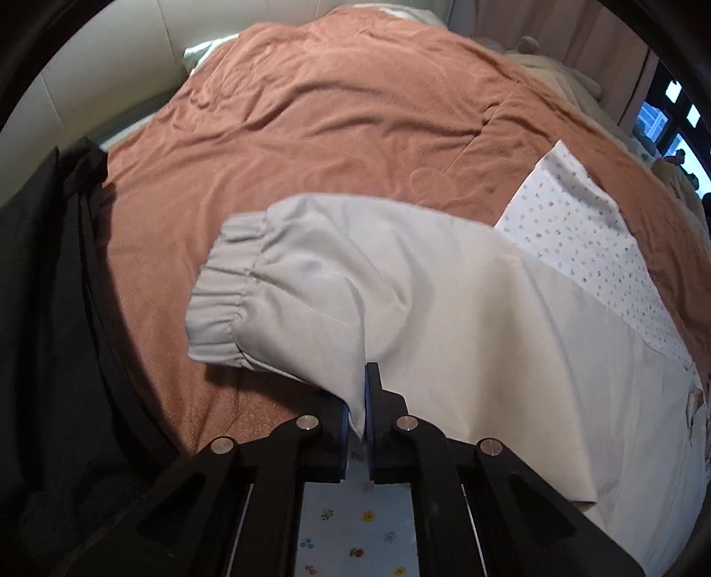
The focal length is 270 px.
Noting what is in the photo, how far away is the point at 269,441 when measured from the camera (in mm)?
71

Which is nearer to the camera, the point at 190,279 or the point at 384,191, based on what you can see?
the point at 190,279

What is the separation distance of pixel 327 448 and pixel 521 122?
44.8 cm

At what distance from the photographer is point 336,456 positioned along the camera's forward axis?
7.1cm

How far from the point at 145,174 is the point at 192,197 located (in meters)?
0.091

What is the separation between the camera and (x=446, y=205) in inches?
9.78

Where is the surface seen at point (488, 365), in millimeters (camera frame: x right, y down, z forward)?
(96, 44, 173)

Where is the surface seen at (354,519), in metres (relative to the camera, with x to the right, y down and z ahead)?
(0.001, 0.116, 0.113)

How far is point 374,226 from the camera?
0.206 meters

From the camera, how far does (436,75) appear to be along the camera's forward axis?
0.273 metres

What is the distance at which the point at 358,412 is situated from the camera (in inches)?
3.90

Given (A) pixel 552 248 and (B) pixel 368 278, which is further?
(A) pixel 552 248

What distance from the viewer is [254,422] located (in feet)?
0.439

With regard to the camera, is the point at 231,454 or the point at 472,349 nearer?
the point at 231,454

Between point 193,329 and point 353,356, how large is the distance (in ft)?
0.298

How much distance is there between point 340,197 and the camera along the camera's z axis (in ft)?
0.689

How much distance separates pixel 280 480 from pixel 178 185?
0.272 metres
